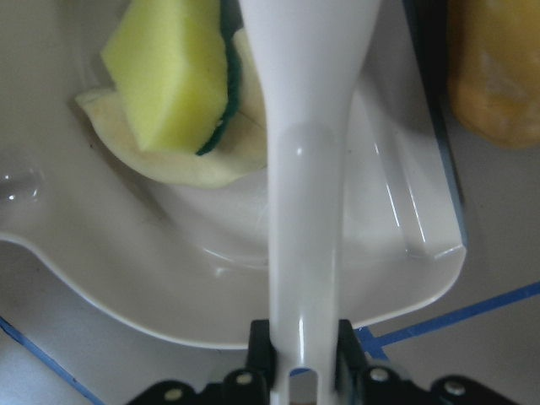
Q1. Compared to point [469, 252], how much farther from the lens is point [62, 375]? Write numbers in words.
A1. Nine centimetres

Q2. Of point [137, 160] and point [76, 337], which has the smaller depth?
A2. Point [137, 160]

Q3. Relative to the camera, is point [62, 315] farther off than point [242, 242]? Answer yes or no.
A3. Yes

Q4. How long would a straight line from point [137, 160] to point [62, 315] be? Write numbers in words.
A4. Sixteen centimetres

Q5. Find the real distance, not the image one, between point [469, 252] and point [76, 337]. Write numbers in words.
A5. Twenty-eight centimetres

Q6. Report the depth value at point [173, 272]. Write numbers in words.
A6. Twenty-three centimetres

